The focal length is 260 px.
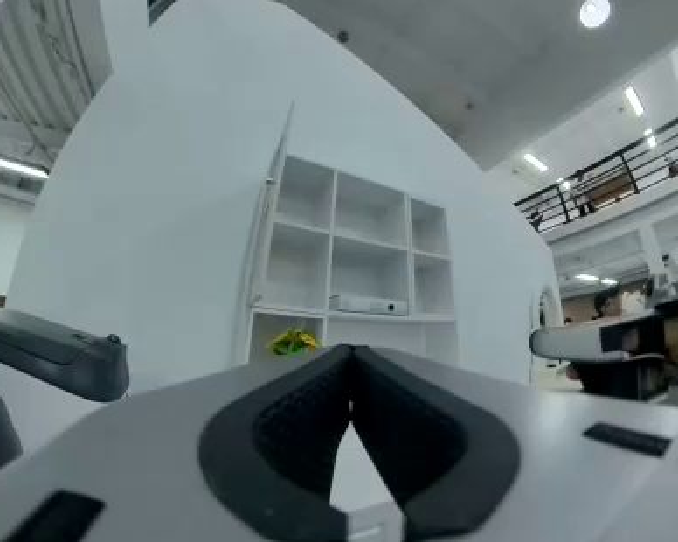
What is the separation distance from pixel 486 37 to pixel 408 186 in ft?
14.925

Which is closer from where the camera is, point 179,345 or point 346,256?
point 179,345

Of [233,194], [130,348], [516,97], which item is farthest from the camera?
[516,97]

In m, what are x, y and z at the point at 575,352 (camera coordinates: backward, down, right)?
(-0.168, 0.073, 0.184)

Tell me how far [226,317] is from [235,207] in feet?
1.668

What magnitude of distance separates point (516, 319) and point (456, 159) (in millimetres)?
1456

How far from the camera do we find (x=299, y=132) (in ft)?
4.649

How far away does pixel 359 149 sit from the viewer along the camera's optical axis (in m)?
1.590

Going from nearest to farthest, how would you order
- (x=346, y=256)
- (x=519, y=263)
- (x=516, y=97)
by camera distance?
(x=346, y=256) < (x=519, y=263) < (x=516, y=97)

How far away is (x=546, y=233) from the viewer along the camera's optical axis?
4.030 m

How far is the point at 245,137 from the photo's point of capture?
4.151ft

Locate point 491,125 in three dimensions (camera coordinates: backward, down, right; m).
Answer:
(-5.014, -3.296, 3.615)

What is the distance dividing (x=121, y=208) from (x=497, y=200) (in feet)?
9.217

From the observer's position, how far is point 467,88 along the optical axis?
445.9cm

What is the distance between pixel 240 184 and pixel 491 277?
6.217 ft

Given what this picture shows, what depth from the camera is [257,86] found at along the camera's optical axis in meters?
1.347

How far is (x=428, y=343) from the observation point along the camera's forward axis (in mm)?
1474

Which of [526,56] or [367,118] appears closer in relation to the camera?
[367,118]

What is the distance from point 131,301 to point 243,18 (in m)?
2.083

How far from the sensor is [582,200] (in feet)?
13.112

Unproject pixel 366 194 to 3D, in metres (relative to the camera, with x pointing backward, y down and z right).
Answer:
(-1.355, -0.402, 0.144)

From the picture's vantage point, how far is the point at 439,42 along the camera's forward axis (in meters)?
3.613

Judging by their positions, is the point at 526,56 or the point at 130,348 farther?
the point at 526,56
